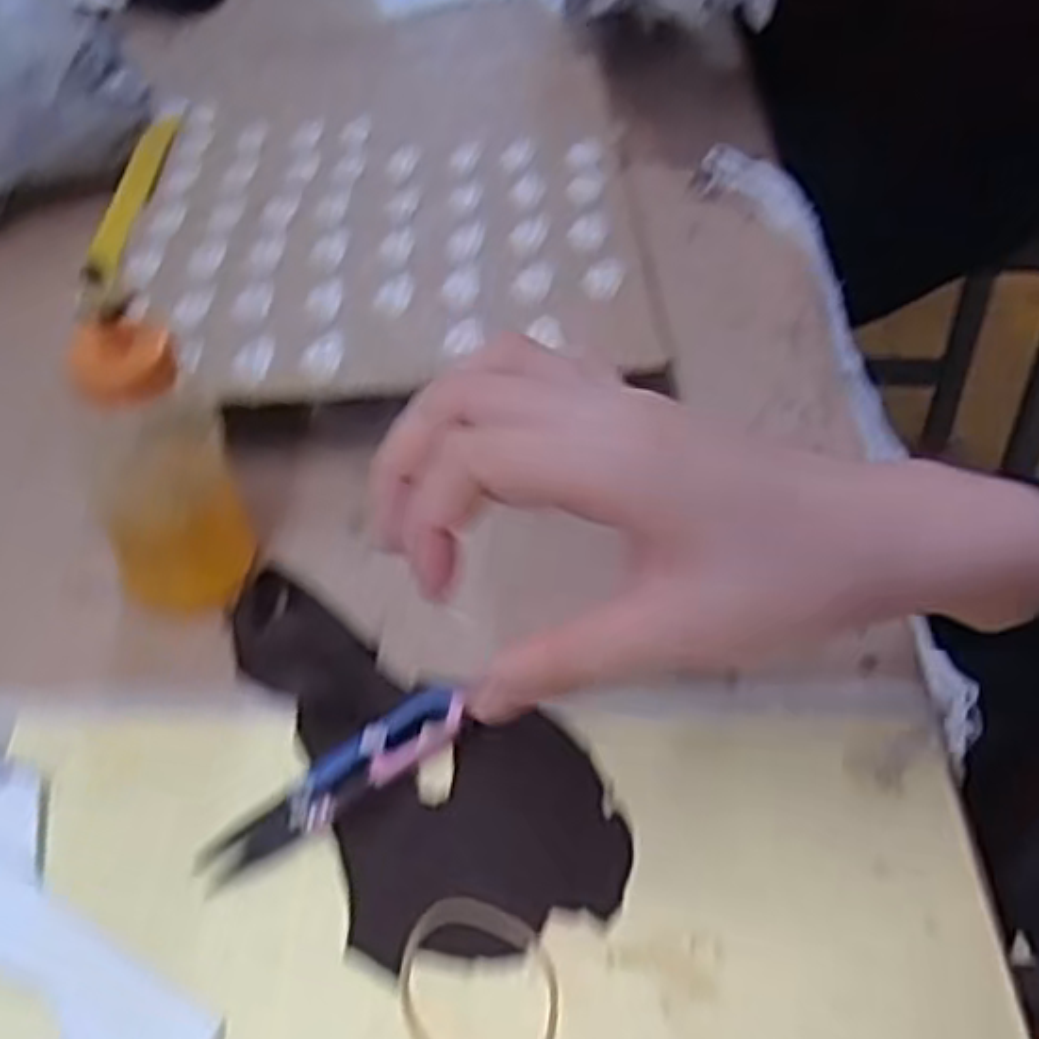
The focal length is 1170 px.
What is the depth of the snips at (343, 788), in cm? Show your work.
Edge pixels: (200, 871), (462, 696)
True span ≈ 10.2 cm
Apparent span = √((462 − 200)² + (871 − 696)²) = 315 px
Distance = focal length × true span ÷ apparent span = 1170 × 10.2 ÷ 315 = 37.9 cm
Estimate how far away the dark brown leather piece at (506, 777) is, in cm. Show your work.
Edge pixels: (275, 566), (430, 950)
True span ≈ 13.7 cm
Apparent span = √((430 − 275)² + (950 − 566)²) = 414 px
Distance = focal length × true span ÷ apparent span = 1170 × 13.7 ÷ 414 = 38.7 cm
